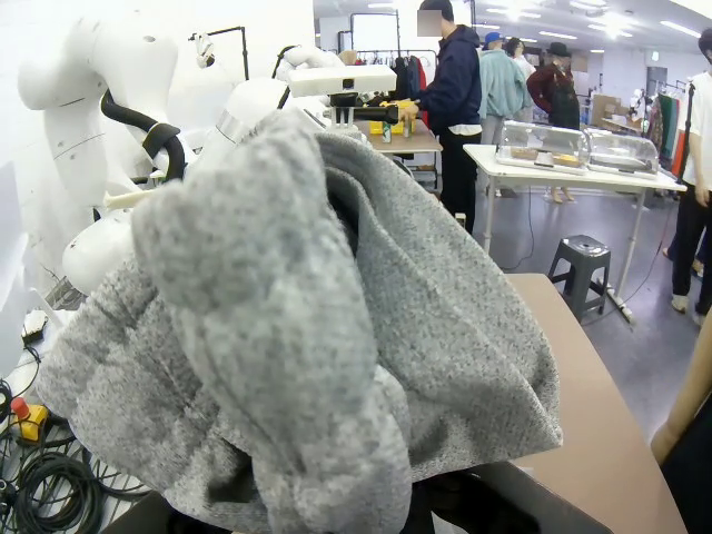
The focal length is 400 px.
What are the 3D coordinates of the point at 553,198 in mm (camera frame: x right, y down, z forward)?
(2058, -827, 3817)

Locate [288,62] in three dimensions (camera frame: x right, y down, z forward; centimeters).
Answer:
(-37.2, -118.1, 198.1)

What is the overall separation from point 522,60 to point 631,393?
11.259ft

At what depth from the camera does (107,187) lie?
646 mm

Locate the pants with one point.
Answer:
(312, 334)

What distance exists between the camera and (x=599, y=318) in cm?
206.4

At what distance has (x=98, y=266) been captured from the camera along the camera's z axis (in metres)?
0.554

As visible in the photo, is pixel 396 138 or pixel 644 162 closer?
pixel 644 162

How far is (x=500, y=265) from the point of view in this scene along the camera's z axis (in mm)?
2673

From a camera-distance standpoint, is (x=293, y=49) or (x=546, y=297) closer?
(x=546, y=297)

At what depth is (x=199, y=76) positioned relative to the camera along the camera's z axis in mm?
2192

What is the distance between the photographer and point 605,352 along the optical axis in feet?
5.968

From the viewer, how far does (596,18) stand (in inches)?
168.01

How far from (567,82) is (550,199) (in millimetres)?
1230

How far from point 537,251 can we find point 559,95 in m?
1.583

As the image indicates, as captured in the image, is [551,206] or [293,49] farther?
[551,206]

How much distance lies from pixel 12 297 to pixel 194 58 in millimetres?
2084

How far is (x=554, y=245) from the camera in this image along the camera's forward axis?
289.7 cm
